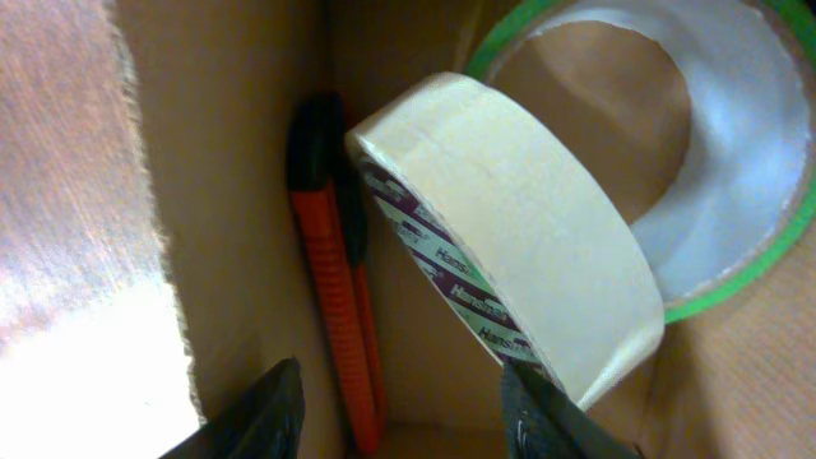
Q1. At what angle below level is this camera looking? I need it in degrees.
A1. 69

